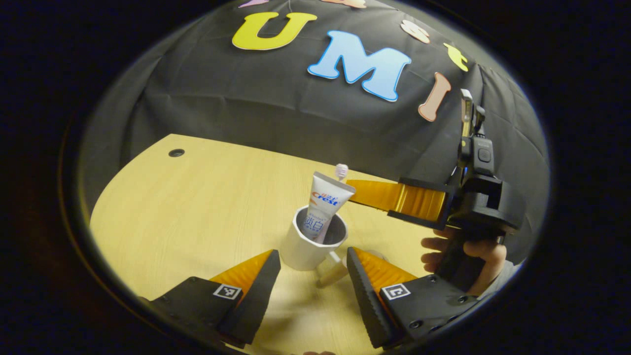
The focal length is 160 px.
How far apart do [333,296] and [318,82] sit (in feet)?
2.304

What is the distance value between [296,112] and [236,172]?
335 mm

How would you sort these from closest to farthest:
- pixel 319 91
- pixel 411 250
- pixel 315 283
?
pixel 315 283 < pixel 411 250 < pixel 319 91

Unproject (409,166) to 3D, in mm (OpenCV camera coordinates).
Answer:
(516, -97, 755)

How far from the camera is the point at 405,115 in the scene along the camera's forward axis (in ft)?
1.909

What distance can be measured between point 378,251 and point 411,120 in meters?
0.656

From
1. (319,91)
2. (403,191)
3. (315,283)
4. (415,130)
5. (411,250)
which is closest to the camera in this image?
(403,191)

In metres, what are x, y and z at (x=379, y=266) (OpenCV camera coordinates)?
(0.051, 0.076, 0.101)

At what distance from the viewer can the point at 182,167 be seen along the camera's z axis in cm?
32.3

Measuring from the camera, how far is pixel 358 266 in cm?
10.4

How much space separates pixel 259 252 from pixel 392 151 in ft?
2.380

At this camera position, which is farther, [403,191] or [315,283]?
[315,283]

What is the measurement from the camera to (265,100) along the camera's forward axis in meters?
0.492

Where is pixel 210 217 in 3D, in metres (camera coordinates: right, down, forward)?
(-0.208, 0.078, 0.256)

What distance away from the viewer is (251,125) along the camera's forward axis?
54.0 cm

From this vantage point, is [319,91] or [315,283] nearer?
[315,283]

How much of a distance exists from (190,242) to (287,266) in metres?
0.183

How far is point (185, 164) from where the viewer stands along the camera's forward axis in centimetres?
33.8

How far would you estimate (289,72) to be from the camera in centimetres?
43.6

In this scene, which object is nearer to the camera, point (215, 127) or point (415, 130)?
point (215, 127)

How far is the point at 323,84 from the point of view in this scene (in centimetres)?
48.1

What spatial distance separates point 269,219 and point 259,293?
0.826 feet

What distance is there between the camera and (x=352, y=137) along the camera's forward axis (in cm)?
62.9
